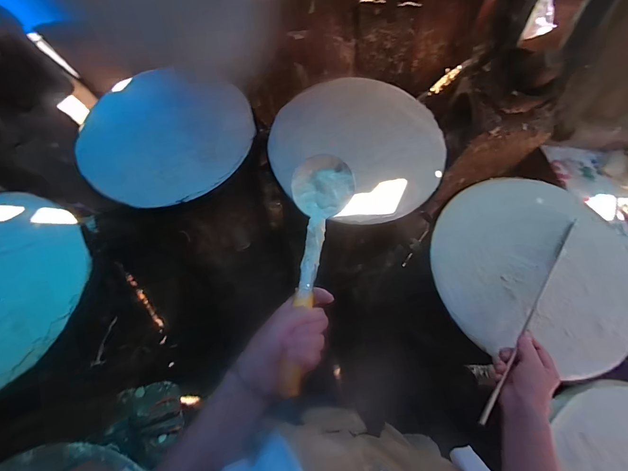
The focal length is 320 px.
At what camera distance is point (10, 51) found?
68.1 centimetres

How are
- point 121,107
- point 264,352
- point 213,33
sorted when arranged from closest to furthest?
point 264,352, point 121,107, point 213,33

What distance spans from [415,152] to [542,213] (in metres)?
0.270

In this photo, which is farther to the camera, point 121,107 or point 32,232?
point 121,107

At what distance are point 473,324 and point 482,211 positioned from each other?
0.217m

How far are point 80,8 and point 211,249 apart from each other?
0.680 m

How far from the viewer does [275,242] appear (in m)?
1.147

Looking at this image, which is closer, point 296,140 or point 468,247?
point 468,247

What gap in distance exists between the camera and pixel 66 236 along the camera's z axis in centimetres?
59.2

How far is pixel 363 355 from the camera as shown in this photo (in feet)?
3.451

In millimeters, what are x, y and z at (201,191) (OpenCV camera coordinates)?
(-232, -91, 647)

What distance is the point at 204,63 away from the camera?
2.937ft

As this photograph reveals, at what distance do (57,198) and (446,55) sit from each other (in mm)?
1183

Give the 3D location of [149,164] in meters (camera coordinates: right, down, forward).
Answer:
(-0.352, -0.153, 0.675)

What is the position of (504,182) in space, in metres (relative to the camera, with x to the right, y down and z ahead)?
(0.388, -0.109, 0.646)

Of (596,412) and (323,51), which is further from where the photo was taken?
(323,51)

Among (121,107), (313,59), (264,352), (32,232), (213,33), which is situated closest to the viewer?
(264,352)

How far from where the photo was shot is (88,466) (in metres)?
0.856

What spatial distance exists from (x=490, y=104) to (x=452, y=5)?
29.6 cm

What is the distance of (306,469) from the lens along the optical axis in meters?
0.263

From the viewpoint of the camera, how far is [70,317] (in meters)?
0.547

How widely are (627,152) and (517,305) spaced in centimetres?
59.9

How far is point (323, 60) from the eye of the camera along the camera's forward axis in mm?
942
